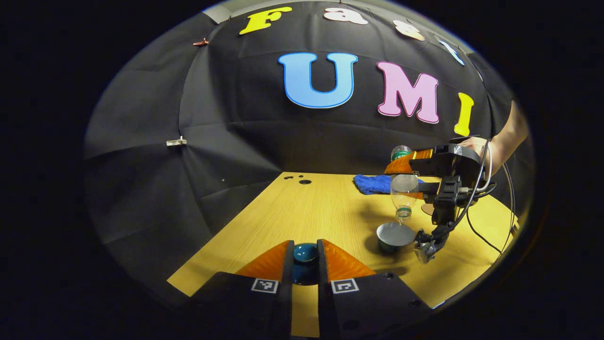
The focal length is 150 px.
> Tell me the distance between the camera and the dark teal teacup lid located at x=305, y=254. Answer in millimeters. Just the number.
114
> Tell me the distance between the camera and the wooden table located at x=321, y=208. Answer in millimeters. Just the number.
434
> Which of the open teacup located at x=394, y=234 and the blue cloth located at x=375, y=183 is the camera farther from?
blue cloth
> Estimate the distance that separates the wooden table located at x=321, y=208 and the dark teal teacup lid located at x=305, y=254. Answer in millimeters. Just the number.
327
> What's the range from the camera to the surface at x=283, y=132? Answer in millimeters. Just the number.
648
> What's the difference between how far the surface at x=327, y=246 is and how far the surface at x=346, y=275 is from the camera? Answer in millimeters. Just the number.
47
